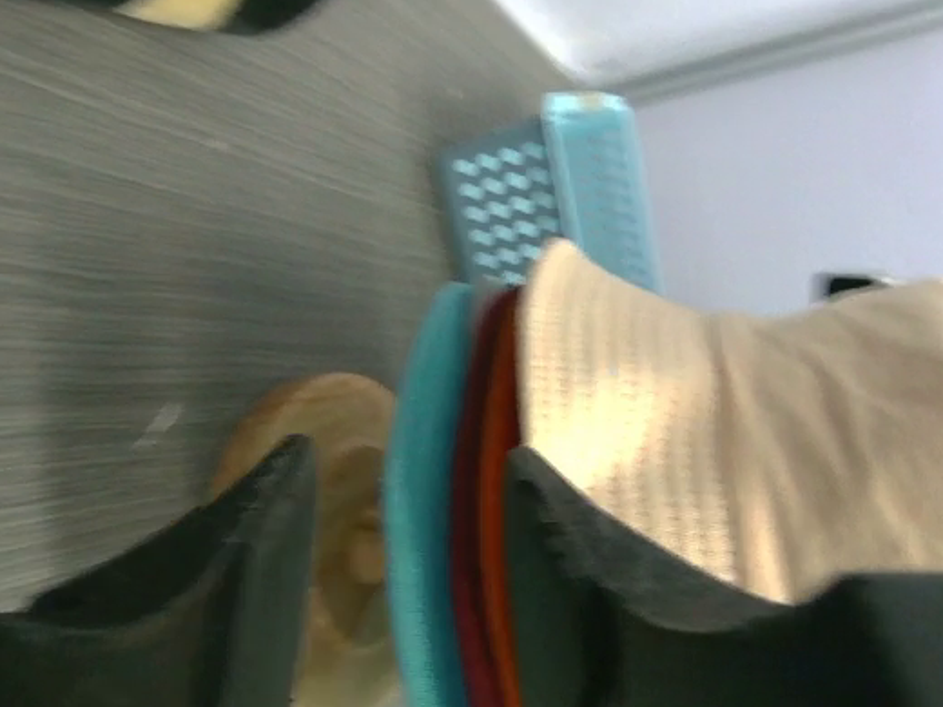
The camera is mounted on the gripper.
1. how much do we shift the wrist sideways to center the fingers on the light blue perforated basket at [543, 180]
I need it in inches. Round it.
3 right
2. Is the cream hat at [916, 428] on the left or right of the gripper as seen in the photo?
right
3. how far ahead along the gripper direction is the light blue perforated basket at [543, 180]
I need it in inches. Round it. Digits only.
12
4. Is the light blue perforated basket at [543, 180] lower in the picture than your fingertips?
no
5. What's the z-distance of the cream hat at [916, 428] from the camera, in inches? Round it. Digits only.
8
